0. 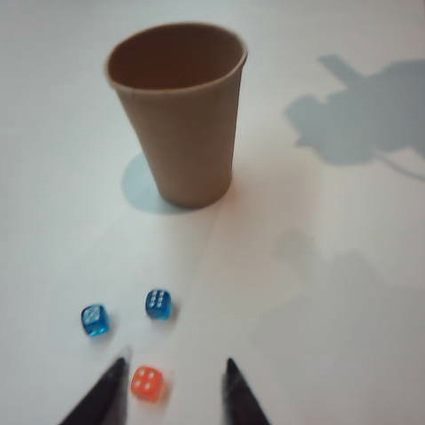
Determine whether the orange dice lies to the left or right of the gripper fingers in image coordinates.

left

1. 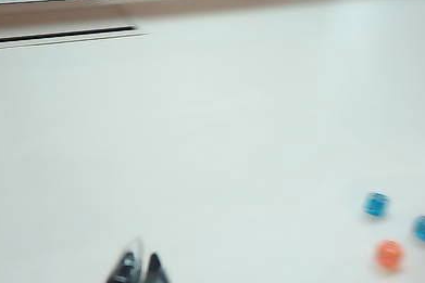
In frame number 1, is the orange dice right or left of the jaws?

right

